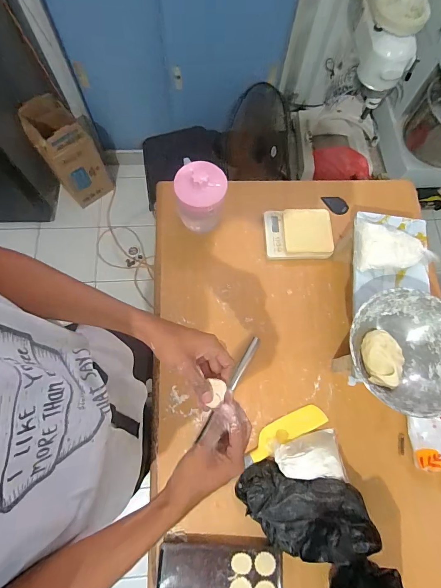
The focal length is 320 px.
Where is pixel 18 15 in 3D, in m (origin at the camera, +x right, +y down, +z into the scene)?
(-0.831, -1.145, 1.335)

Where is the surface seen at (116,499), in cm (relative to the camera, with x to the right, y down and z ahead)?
(-16.1, 31.7, 49.8)

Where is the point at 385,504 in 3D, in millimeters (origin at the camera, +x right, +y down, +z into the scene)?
(338, 431, 657)

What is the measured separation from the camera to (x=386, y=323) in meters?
0.642

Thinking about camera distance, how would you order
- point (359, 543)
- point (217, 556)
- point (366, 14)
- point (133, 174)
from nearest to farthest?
point (359, 543) < point (217, 556) < point (366, 14) < point (133, 174)

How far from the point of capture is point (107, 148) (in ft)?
5.553

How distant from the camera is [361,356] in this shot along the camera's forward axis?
2.017 ft

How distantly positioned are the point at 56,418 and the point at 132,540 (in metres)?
0.168

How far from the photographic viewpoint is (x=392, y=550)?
24.35 inches

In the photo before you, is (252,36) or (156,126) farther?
(156,126)

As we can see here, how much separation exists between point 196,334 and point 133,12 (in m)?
1.438

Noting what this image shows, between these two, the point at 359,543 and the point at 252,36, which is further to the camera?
the point at 252,36

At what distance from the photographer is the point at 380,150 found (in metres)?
1.649

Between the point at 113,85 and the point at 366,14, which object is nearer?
the point at 366,14

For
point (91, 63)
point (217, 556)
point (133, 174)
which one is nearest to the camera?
point (217, 556)

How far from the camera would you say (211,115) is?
60.59 inches

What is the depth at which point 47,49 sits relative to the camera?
1.424 metres

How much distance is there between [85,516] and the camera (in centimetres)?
41.0

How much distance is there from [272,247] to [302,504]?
56.7 centimetres

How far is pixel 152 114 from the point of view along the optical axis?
1590mm

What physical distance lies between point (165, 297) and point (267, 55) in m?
1.142

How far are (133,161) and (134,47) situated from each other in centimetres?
50.0

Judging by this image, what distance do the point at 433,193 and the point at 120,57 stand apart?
167.8 centimetres
